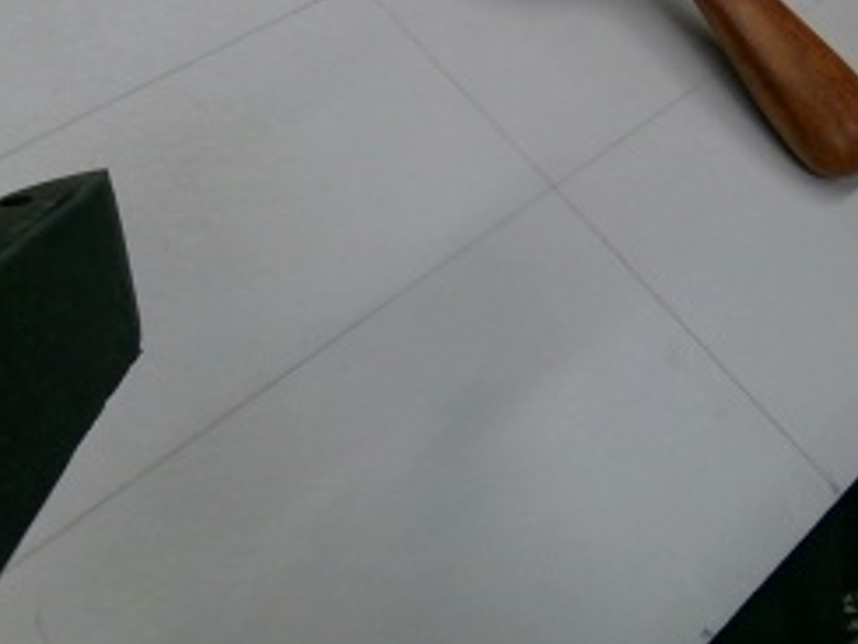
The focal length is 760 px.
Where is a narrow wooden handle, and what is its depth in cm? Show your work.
Location: (817, 103)
Endpoints: (728, 55), (790, 9)
Size in the image = sqrt((790 - 728)^2 + (55 - 9)^2) = 77 px
Actual size: about 2.3 cm
Distance from the camera = focal length * actual size / size in the image = 760 * 2.3 / 77 = 22.7 cm
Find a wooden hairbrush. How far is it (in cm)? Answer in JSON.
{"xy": [754, 40], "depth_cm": 22.3}
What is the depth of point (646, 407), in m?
0.191
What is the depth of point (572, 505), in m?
0.179
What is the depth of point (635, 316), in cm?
20.2
